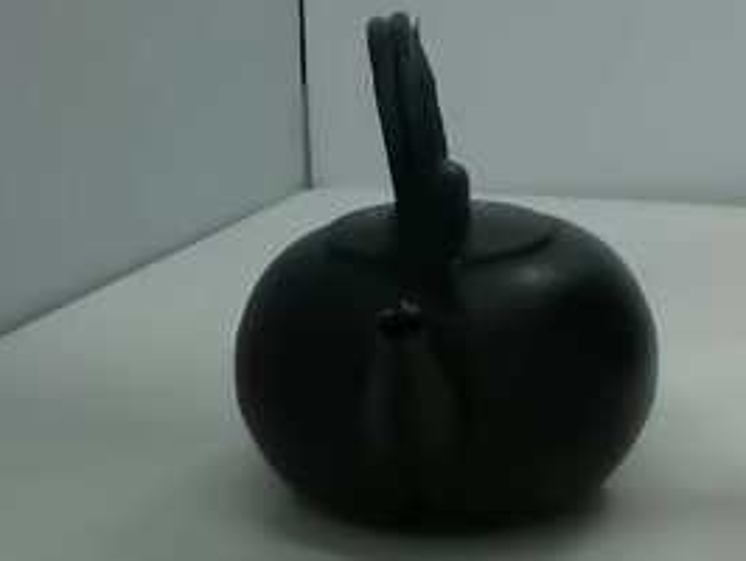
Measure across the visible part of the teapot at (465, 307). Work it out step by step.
Actual span ~ 12.2 cm
Edges: (300, 235), (654, 391)
Span in the image = sqrt((654 - 300)**2 + (391 - 235)**2) = 387 px
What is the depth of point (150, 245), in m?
0.875
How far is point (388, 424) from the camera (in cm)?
48.6
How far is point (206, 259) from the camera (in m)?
0.884
